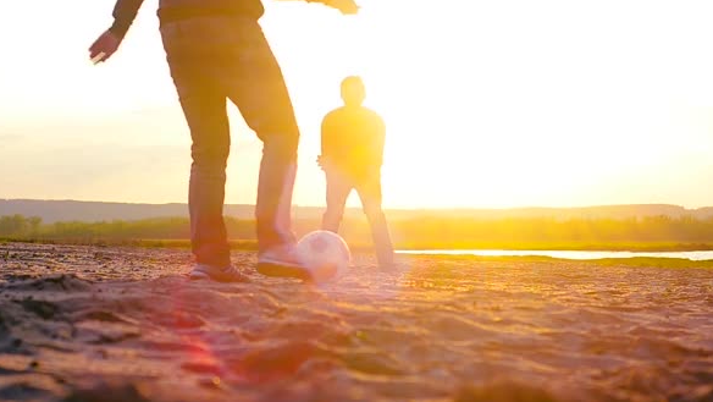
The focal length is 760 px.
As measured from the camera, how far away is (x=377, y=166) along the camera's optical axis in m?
10.9

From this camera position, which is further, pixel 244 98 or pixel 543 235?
pixel 543 235

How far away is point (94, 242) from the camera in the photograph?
87.6 feet

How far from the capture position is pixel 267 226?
234 inches

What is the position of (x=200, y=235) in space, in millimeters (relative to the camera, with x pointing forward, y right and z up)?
(5778, -1180, -259)

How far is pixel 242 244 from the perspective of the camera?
28585mm

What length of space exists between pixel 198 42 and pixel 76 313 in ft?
8.19

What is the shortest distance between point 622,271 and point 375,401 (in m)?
12.5

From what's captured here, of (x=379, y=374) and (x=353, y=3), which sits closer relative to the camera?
(x=379, y=374)

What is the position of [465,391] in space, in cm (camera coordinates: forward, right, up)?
(193, 28, -48)

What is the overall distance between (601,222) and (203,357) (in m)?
44.3

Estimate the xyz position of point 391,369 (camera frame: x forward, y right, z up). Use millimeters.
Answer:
(2799, 128, -618)

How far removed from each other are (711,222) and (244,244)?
2732cm

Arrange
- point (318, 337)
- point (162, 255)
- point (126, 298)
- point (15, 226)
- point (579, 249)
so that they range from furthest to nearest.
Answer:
point (15, 226) → point (579, 249) → point (162, 255) → point (126, 298) → point (318, 337)

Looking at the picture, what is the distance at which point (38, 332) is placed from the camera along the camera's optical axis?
336cm

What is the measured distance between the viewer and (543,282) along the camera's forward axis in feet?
32.1

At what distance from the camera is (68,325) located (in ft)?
11.6

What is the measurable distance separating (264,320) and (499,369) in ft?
4.40

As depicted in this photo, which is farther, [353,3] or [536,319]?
[353,3]

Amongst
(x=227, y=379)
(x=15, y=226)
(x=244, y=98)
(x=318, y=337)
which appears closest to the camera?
(x=227, y=379)

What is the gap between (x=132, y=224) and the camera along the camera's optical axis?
4166 cm

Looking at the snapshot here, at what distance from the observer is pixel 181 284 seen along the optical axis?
508 centimetres

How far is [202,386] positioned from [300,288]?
304 centimetres
